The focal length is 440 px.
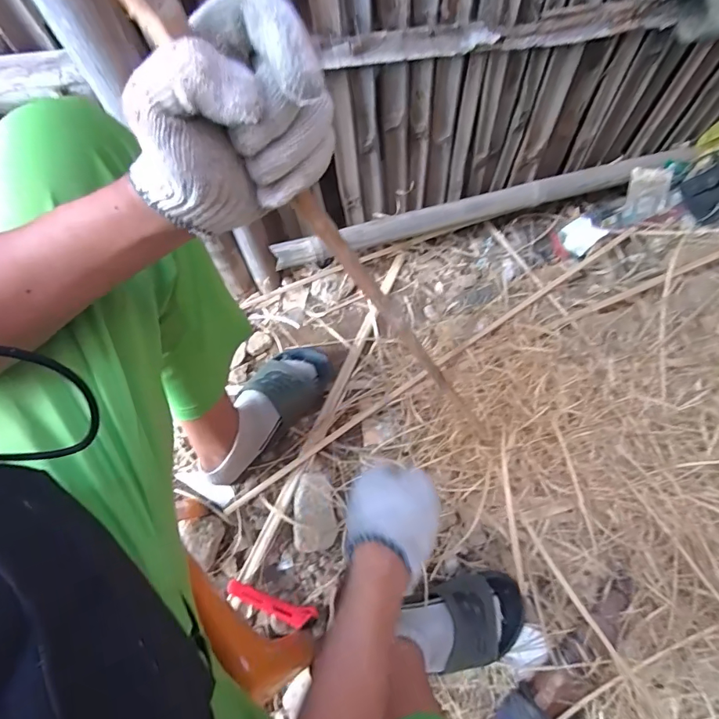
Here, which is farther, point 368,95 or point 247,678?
point 368,95

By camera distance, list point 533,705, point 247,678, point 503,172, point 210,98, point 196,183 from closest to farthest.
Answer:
1. point 210,98
2. point 196,183
3. point 247,678
4. point 533,705
5. point 503,172

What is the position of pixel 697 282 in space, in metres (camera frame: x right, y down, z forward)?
(0.614, -0.140, 0.803)

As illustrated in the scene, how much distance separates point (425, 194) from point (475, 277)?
18.8cm

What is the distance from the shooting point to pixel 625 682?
604mm

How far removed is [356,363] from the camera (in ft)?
2.695

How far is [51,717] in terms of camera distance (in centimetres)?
17.4

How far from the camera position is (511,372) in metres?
0.738

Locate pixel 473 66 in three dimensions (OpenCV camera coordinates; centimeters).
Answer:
(15.5, -39.9, 60.2)

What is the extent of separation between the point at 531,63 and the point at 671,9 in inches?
7.15

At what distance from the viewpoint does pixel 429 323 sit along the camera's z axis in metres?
0.847

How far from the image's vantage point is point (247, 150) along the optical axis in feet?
0.844

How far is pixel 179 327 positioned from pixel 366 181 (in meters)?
0.419

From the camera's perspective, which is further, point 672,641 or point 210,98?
point 672,641

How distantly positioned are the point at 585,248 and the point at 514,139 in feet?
0.889

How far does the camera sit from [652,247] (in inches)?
33.32

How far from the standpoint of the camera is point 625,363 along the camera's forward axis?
73.4cm

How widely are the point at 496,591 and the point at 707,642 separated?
0.287 m

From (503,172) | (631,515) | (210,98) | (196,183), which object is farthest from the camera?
(503,172)

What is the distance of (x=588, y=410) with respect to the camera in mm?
722

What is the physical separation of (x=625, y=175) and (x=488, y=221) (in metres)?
0.262

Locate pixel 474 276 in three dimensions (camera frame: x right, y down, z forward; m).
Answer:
(0.225, -0.162, 0.866)

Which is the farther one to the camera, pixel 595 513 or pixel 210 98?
pixel 595 513
